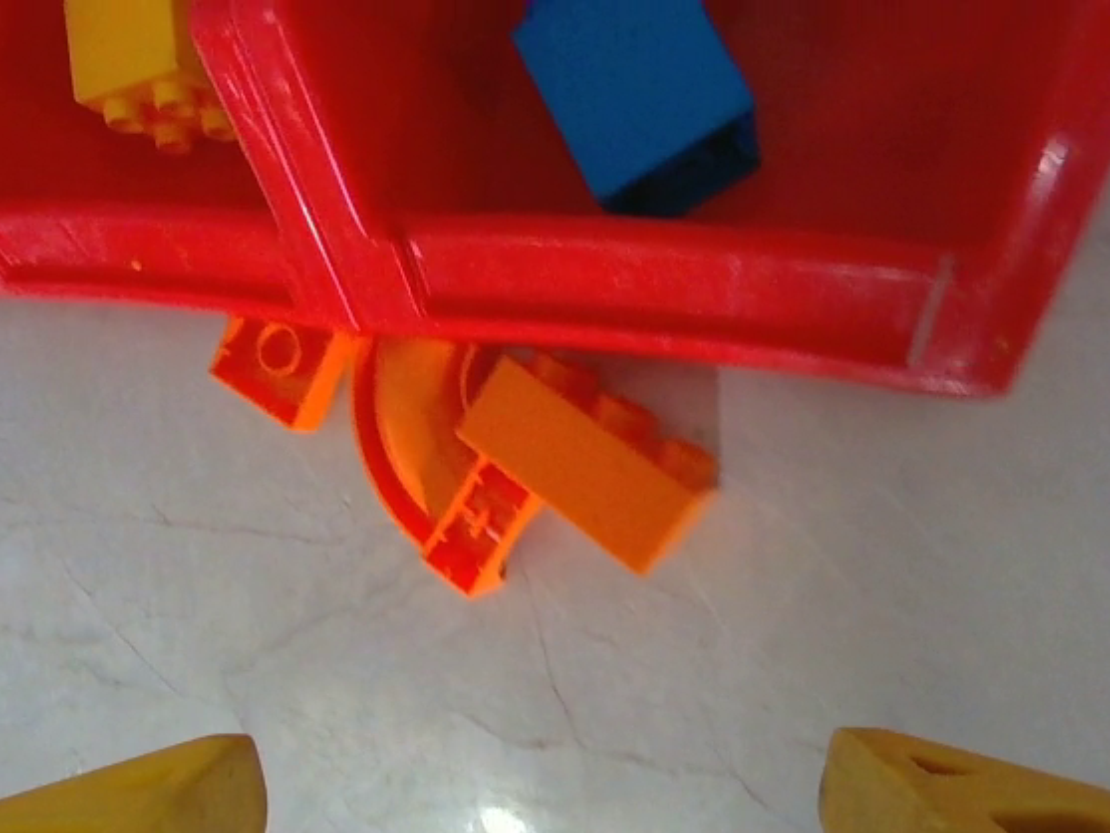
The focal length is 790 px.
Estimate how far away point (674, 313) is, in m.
0.138
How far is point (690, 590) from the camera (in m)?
0.176
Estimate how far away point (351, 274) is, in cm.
15.1
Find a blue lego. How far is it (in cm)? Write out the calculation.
Location: (638, 78)
Edges: (562, 131), (725, 46)
Apparent size = √((725 − 562)² + (131 − 46)²) = 184 px
True size ≈ 3.1 cm
Distance from the camera = focal length × true size ÷ apparent size = 790 × 3.1 ÷ 184 = 13.3 cm
